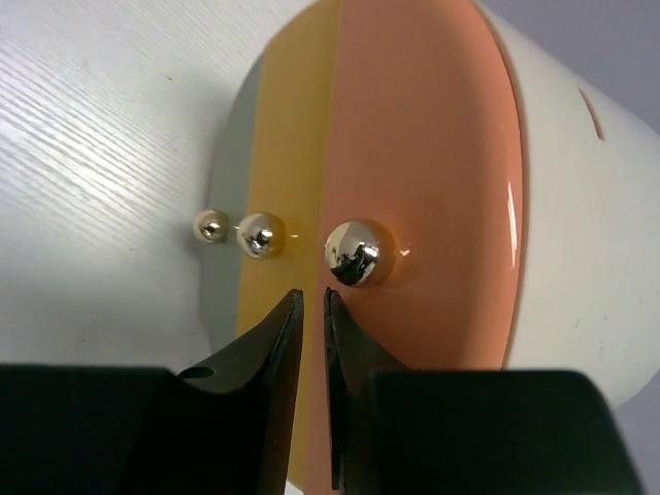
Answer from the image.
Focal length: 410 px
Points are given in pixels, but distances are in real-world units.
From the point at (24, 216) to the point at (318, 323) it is 0.209 m.
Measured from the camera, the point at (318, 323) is 0.164 m away.
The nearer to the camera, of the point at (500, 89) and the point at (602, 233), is the point at (500, 89).
